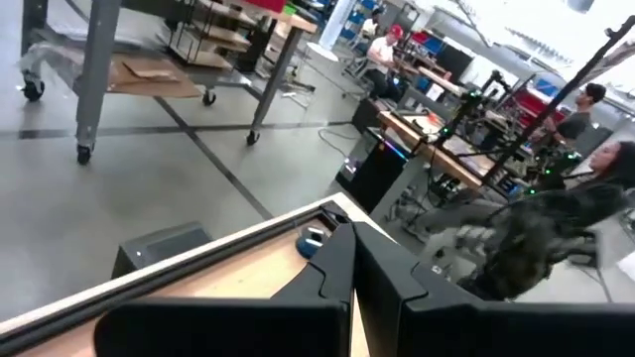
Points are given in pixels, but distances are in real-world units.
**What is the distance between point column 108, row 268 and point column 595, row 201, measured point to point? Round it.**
Somewhere around 2.6 m.

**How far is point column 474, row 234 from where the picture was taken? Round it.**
It's 0.5 m away.

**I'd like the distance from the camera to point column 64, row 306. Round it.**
Estimated at 0.4 m.

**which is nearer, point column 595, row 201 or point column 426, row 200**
Looks like point column 595, row 201.

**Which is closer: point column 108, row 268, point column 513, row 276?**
That would be point column 513, row 276.

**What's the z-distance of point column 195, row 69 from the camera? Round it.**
2.0 m or so.

